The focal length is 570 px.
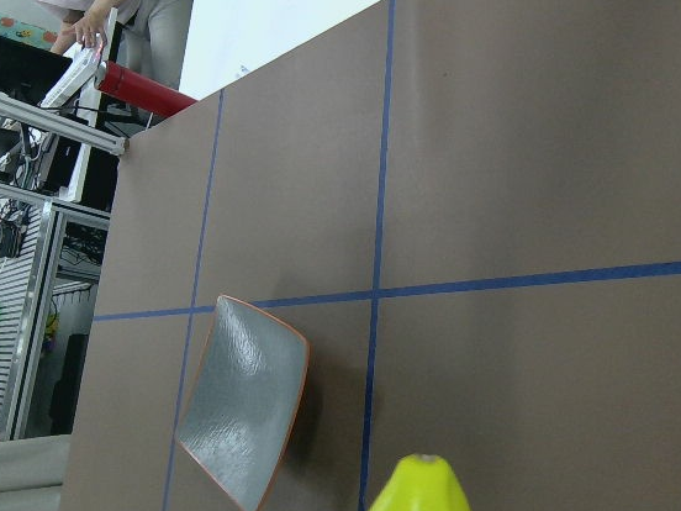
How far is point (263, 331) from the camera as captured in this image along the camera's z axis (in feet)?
2.271

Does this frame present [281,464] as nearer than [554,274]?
No

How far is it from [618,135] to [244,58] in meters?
0.903

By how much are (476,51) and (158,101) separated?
772mm

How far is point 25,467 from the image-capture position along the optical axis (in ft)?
5.015

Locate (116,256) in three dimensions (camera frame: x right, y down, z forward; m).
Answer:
(-0.466, 0.001, 1.201)

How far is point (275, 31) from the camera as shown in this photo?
114.2 cm

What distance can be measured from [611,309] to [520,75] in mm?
256

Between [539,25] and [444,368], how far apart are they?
1.182 ft

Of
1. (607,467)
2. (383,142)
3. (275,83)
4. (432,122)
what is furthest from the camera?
(275,83)

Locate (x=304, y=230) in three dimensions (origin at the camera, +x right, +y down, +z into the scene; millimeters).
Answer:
(-49, -34, 775)

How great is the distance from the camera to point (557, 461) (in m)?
0.470

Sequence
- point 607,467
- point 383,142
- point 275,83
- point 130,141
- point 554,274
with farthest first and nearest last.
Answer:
point 130,141 → point 275,83 → point 383,142 → point 554,274 → point 607,467

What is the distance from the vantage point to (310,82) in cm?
83.6

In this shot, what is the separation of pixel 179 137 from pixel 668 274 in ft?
2.995

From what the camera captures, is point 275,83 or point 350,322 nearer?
point 350,322

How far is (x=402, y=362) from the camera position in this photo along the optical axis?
60.7cm

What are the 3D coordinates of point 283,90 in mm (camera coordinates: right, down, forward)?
(-89, -257, 884)

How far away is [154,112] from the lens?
1.211 metres

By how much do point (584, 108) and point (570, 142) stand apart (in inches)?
1.33

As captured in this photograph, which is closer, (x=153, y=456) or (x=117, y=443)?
(x=153, y=456)

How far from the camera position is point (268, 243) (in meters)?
0.826

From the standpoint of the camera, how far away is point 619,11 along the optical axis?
50.9 cm
